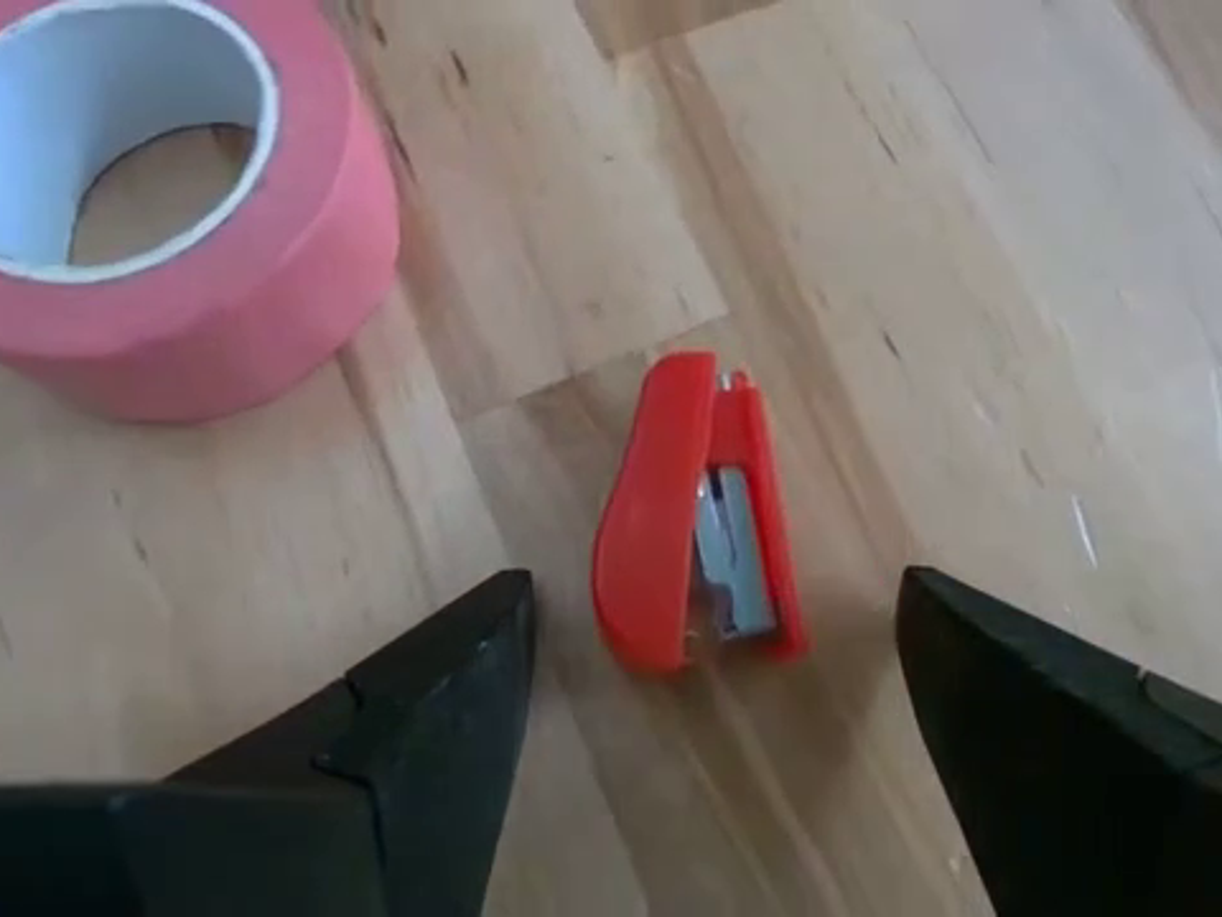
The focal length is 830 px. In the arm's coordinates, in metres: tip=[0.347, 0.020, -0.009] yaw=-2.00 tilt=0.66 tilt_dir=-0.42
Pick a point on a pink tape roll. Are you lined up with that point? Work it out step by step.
Pink tape roll: at (120, 194)
Where the gripper would land if it went straight down: (725, 599)
Error right in the image ~ -0.095 m
Error up in the image ~ 0.062 m
Image right, in the arm's axes = (cos(yaw), sin(yaw)) = (cos(-2.00), sin(-2.00)) = (-0.416, -0.909)
Image up, in the arm's axes = (-sin(yaw), cos(yaw)) = (0.909, -0.416)
Move = error right * image right + error up * image up = -0.095 * (-0.416, -0.909) + 0.062 * (0.909, -0.416) = (0.096, 0.061) m
New position = tip + move = (0.347, 0.020) + (0.096, 0.061) = (0.443, 0.081) m
Distance to move = sqrt(0.096**2 + 0.061**2) = 0.114 m
Lined up (within 0.02 m)? 0.114 >= 0.02, so no
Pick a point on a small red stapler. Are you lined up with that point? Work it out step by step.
Small red stapler: at (693, 518)
Where the gripper would land if it went straight down: (725, 599)
Error right in the image ~ -0.004 m
Error up in the image ~ 0.009 m
Image right, in the arm's axes = (cos(yaw), sin(yaw)) = (cos(-2.00), sin(-2.00)) = (-0.416, -0.909)
Image up, in the arm's axes = (-sin(yaw), cos(yaw)) = (0.909, -0.416)
Move = error right * image right + error up * image up = -0.004 * (-0.416, -0.909) + 0.009 * (0.909, -0.416) = (0.010, 0.000) m
New position = tip + move = (0.347, 0.020) + (0.010, 0.000) = (0.357, 0.020) m
Distance to move = sqrt(0.010**2 + 0.000**2) = 0.010 m
Lined up (within 0.02 m)? 0.010 < 0.02, so yes
